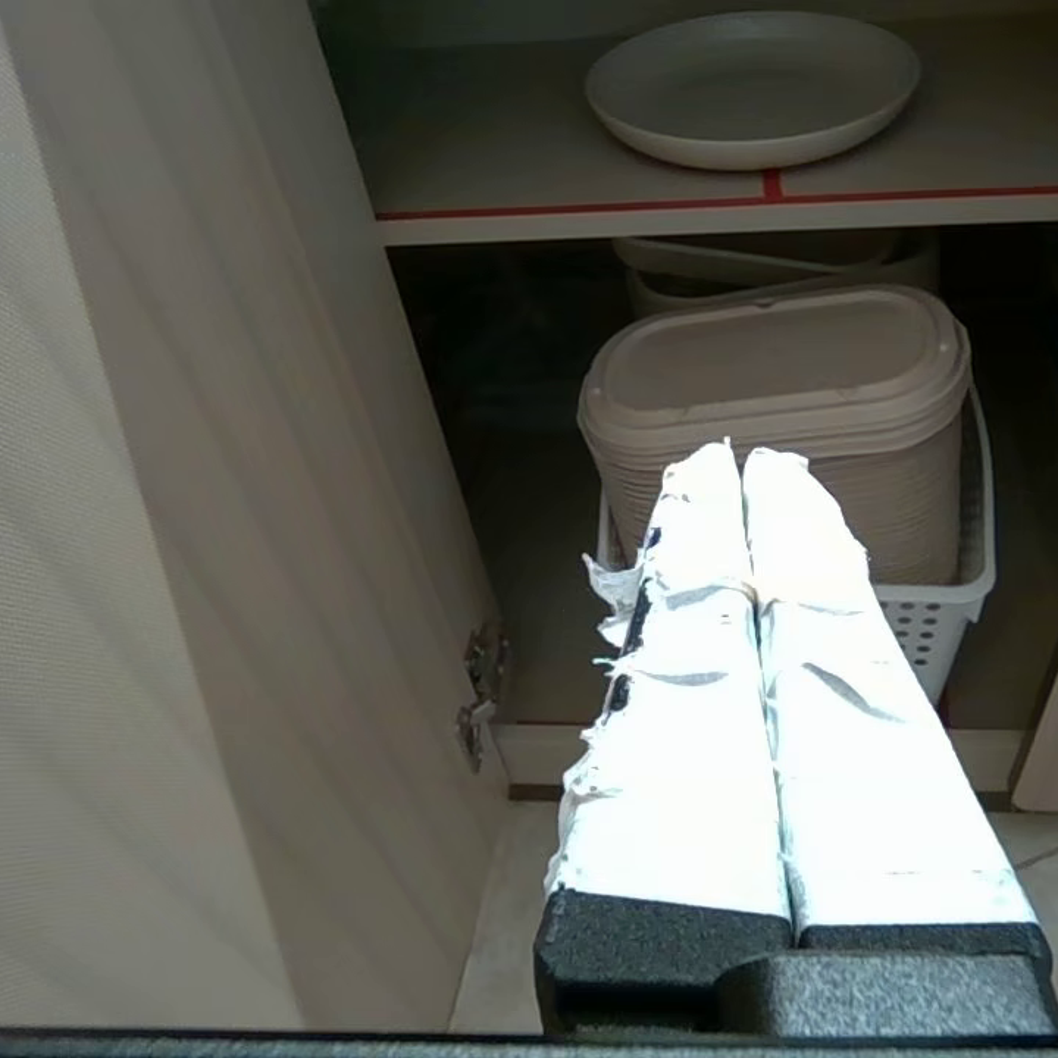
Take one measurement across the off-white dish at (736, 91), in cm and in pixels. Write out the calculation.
True size ≈ 19.5 cm
Opposite edges: (585, 96), (916, 86)
Size in pixels = sqrt((916 - 585)^2 + (96 - 86)^2) = 331 px
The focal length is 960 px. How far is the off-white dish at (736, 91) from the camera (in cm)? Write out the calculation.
Distance = focal length * true size / size in pixels = 960 * 19.5 / 331 = 56.6 cm
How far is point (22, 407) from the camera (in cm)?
28.8
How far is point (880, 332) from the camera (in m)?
0.57
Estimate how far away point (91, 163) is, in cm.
31.0
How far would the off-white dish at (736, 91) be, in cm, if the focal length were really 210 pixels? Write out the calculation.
Distance = focal length * true size / size in pixels = 210 * 19.5 / 331 = 12.4 cm
